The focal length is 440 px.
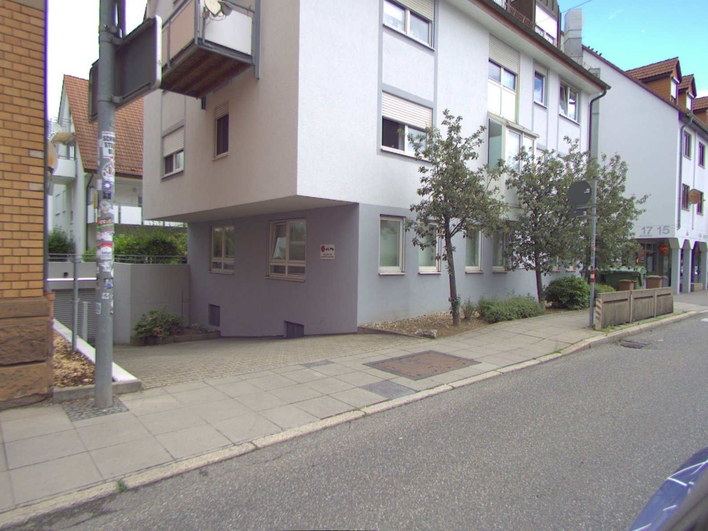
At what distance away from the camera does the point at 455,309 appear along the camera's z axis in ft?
33.6

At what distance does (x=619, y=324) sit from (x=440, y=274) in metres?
4.20

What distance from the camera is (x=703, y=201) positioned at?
1083 inches

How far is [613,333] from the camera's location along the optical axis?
31.1 ft

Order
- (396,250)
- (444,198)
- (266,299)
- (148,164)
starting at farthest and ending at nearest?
(148,164)
(266,299)
(396,250)
(444,198)

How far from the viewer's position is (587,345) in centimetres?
845

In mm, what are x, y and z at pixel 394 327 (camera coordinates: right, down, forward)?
(908, 1338, 9982)

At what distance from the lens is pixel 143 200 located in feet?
52.3

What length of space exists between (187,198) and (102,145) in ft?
30.1

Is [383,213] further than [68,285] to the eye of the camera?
No

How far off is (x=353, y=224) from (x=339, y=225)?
0.49 metres

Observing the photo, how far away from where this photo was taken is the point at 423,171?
11.5 meters

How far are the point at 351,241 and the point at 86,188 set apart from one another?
2077 centimetres

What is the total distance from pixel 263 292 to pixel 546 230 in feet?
27.1

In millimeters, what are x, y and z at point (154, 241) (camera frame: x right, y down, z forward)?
(-7943, -905, 17001)

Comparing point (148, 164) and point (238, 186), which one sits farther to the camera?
point (148, 164)

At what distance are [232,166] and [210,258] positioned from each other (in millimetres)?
5911

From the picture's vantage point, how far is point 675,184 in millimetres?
23803

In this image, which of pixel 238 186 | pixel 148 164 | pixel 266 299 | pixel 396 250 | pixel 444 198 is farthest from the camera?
pixel 148 164

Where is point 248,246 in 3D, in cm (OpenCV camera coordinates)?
(-334, -59, 1370)

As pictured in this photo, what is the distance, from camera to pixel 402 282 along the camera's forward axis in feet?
36.2

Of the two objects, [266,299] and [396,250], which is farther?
[266,299]

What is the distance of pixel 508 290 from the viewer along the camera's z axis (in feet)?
47.8
